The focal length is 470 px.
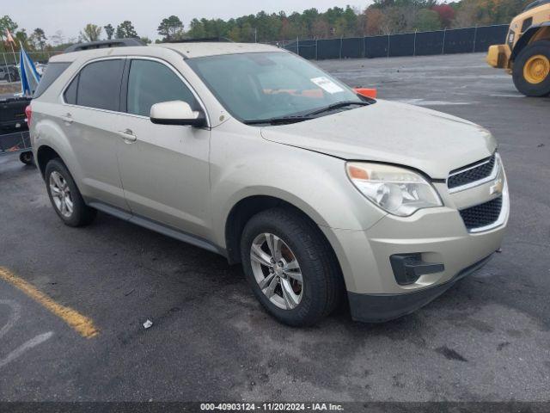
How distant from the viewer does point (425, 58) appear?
3694cm

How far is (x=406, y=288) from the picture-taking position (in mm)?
2619

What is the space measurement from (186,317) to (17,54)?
47.4m

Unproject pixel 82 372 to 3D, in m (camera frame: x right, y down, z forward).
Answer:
(-1.15, 0.99, 2.80)

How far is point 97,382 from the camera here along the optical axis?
271cm

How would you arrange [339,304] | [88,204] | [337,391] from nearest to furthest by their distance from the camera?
1. [337,391]
2. [339,304]
3. [88,204]

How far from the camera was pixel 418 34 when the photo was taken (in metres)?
40.3

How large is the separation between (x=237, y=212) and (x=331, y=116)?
0.96m

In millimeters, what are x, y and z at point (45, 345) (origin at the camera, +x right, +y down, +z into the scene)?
(-1512, 916, 3096)

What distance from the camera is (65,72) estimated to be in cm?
475

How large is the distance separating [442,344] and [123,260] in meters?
2.86

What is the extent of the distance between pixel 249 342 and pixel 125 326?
91 centimetres

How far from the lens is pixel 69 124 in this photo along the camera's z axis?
4.55m

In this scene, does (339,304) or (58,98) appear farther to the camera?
(58,98)

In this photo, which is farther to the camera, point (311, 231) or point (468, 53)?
point (468, 53)

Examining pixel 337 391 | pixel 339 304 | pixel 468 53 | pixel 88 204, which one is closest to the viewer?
pixel 337 391

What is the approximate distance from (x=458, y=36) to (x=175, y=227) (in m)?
42.1

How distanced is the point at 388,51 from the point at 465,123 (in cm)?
4156

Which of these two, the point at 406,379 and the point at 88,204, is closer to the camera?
the point at 406,379

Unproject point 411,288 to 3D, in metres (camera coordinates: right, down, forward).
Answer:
(0.76, 0.46, 2.62)

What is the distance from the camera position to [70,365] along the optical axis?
9.43 ft

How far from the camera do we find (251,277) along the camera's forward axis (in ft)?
10.8

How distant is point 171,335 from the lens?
312 centimetres
